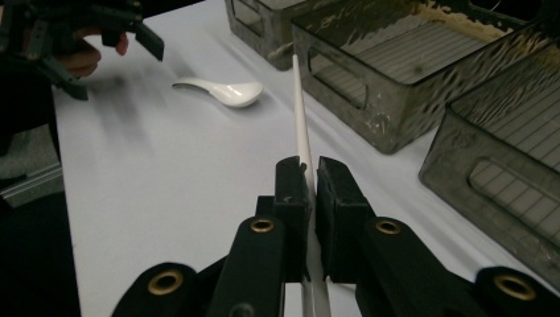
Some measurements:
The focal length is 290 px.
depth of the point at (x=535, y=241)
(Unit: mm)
174mm.
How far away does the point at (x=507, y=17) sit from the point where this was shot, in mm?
345mm.
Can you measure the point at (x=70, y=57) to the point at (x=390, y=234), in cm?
38.3cm.
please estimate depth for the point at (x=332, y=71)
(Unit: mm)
283mm.
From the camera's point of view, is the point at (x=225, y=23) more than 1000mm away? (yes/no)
No.
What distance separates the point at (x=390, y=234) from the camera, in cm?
6.6cm.
